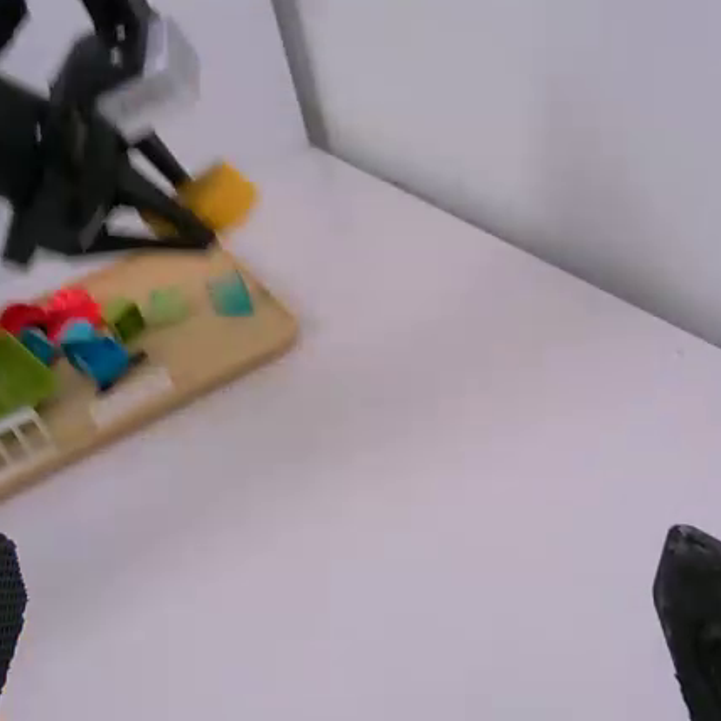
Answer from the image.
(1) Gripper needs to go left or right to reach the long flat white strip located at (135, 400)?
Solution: left
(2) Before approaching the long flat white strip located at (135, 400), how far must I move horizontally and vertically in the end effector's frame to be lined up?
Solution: 6.1 inches left, 8.0 inches down
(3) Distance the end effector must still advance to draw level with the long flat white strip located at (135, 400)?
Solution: 14.3 inches
